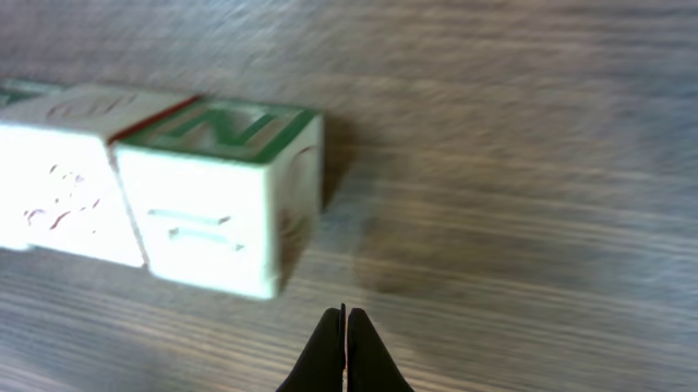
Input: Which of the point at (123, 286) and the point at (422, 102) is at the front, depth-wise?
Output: The point at (422, 102)
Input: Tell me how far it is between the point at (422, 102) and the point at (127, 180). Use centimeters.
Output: About 5.8 centimeters
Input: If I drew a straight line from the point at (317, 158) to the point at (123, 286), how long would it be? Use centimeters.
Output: About 10.2 centimeters
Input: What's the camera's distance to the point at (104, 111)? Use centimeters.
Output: About 7.0 centimeters
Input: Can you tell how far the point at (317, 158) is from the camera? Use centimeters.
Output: About 8.2 centimeters
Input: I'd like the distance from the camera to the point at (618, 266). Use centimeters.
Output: About 8.1 centimeters
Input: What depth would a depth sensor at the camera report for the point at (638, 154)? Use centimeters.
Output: About 6.8 centimeters
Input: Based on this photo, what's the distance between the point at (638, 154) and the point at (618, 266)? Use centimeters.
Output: About 2.9 centimeters
